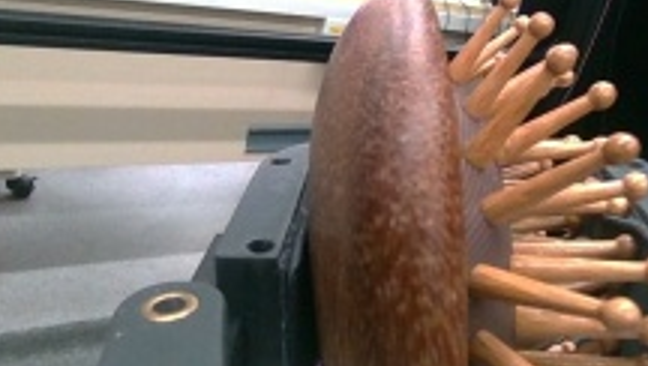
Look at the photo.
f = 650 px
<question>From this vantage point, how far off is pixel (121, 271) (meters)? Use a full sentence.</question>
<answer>The depth of pixel (121, 271) is 1.58 meters.</answer>
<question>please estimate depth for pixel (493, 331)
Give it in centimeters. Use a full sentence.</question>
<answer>The range from the camera to pixel (493, 331) is 9 centimeters.</answer>
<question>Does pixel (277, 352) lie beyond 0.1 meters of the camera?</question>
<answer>no</answer>
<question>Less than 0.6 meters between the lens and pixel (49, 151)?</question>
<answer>no</answer>
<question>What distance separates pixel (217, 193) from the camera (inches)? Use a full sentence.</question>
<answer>In this image, the depth of pixel (217, 193) is roughly 78 inches.</answer>
